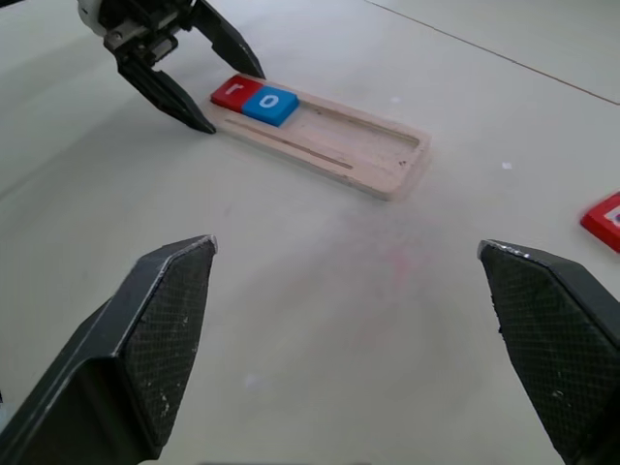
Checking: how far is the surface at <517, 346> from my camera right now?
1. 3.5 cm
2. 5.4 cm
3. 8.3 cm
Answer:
3.
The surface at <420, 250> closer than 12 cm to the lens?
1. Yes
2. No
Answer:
2.
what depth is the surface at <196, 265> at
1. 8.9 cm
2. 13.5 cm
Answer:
1.
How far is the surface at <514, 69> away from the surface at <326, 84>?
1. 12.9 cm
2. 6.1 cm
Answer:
1.
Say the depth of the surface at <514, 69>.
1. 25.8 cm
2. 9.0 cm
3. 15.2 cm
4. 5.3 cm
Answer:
1.
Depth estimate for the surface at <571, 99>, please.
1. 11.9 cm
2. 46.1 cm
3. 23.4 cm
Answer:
3.
